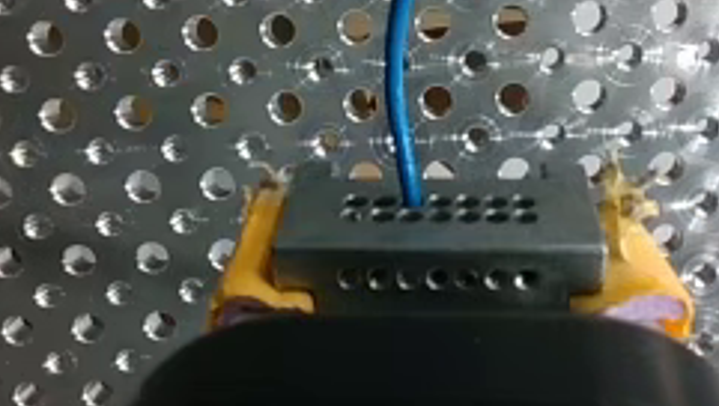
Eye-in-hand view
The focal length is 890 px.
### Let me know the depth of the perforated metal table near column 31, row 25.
23.9 cm or so.

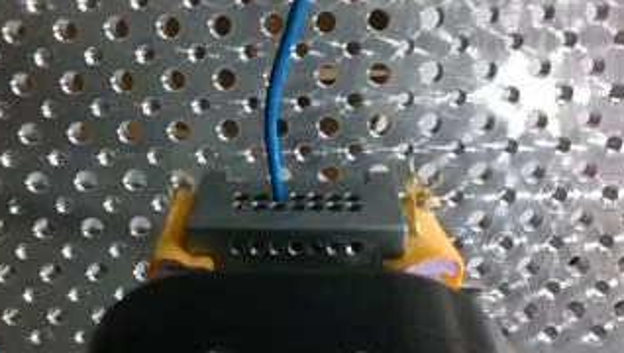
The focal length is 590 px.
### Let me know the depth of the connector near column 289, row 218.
11.7 cm or so.

